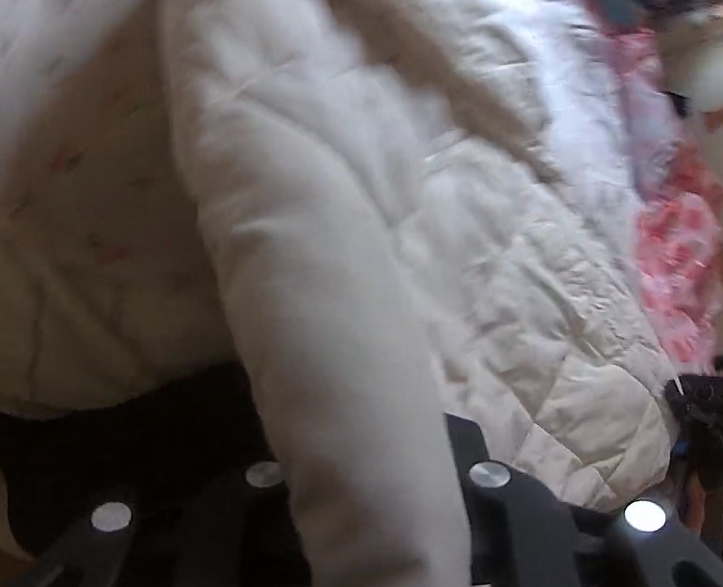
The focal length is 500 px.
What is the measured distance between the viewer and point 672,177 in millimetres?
1111

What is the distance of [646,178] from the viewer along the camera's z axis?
3.526ft

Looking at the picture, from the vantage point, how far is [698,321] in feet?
3.49

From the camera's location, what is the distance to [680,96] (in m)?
1.44

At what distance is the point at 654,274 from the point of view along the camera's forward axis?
1.00 metres

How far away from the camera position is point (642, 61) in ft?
3.38
